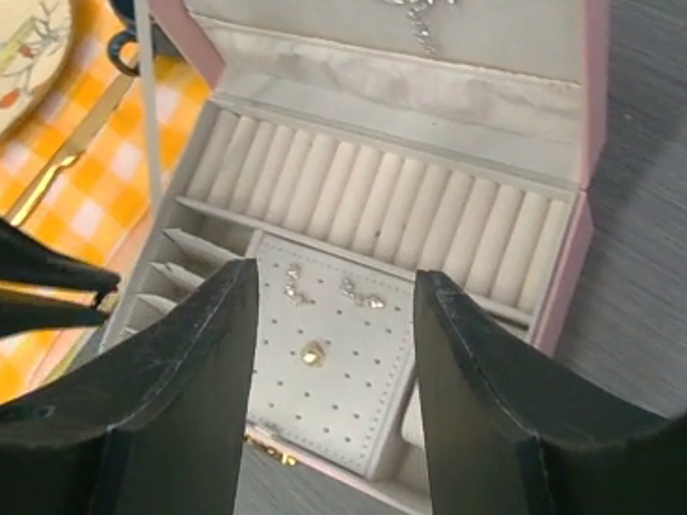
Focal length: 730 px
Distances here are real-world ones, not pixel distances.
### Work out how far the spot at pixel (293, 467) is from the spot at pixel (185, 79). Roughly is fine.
Roughly 29 centimetres in a straight line.

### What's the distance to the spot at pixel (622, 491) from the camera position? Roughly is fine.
5 centimetres from the camera.

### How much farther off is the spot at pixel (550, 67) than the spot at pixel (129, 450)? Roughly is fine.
Close to 24 centimetres.

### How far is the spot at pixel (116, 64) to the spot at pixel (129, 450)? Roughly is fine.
They're about 49 centimetres apart.

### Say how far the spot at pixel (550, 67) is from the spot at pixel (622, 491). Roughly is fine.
Just about 28 centimetres.

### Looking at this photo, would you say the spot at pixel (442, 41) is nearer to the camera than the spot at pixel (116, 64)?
Yes

